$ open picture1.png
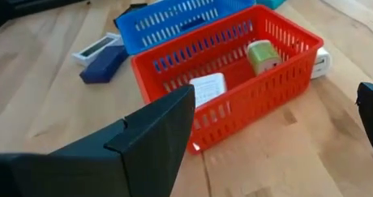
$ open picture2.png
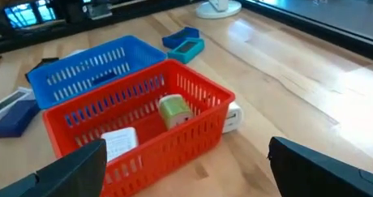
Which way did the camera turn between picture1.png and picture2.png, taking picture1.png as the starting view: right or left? Right.
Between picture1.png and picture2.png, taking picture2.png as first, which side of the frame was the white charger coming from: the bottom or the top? The bottom.
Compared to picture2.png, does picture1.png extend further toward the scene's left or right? Left.
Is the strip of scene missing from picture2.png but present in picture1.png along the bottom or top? Bottom.
